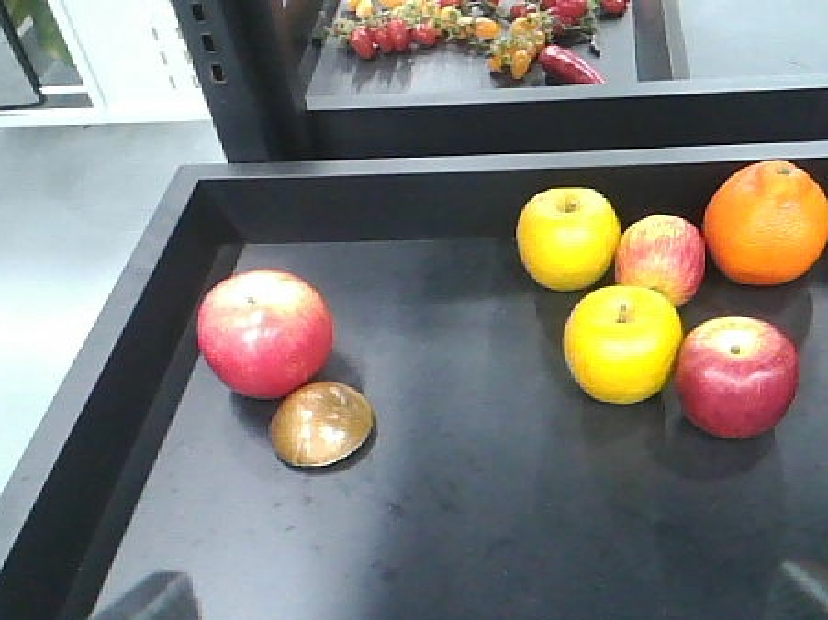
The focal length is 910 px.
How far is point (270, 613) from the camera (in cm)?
54.7
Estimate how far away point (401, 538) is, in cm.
57.7
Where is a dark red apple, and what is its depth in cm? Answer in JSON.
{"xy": [263, 321], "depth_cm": 62.0}
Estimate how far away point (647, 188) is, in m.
0.747
